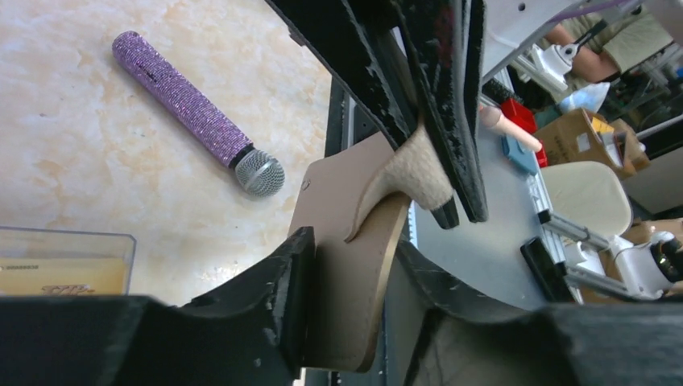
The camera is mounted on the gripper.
Seen from the camera, the point at <443, 310> lies at a depth of seven centimetres.
The estimated distance from the point at <443, 310> to the point at <597, 216> is one hundred forty-six centimetres.
Taking the point at <58, 100> as the reference, the point at <597, 216> is farther away by eighty-nine centimetres.
